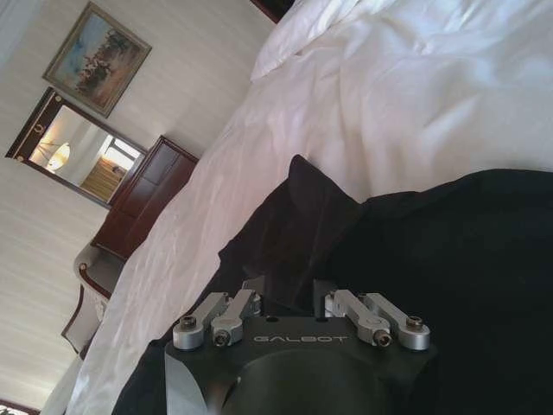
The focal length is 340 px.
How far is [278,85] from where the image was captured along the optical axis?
858 millimetres

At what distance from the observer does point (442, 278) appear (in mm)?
174

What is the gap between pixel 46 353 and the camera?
3565 millimetres

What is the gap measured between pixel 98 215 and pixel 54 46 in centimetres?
158.8

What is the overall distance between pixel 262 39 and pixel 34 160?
2485 mm

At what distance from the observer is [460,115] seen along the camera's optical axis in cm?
22.3

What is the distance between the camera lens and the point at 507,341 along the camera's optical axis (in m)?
0.141

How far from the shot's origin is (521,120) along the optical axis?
18.3 cm

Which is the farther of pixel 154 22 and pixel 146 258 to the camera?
pixel 154 22

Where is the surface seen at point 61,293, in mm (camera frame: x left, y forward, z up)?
(2190, 3478, -869)

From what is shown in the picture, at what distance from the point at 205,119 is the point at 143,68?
0.739m

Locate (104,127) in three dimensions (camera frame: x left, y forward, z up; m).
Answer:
(1.607, 3.217, 0.786)

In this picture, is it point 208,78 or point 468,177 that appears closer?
point 468,177

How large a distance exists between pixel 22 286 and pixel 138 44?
2.648 m

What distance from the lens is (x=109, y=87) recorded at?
3.174 metres

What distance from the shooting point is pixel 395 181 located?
0.256m

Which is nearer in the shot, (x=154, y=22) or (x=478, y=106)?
(x=478, y=106)
